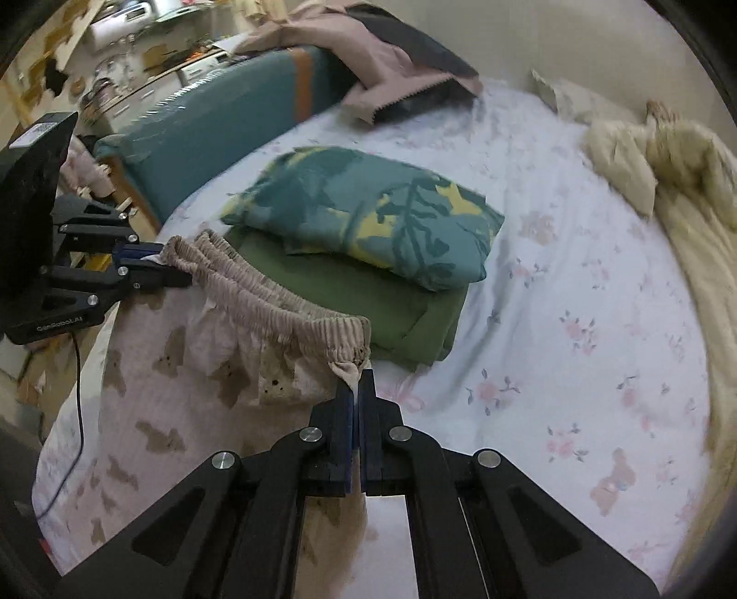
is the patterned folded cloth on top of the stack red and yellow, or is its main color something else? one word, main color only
Teal
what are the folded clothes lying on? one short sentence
They're on a bed covered with a white floral sheet.
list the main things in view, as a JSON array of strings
["black gripper jaws", "second black gripper", "beige garment with brown patches and elastic waistband", "folded teal and yellow patterned cloth", "folded olive-green cloth", "white floral sheet", "pink and dark fabric", "cream bedding"]
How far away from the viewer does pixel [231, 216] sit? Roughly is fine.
32 cm
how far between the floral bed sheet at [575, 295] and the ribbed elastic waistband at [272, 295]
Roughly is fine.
33 cm
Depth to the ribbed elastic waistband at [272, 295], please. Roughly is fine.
18 cm
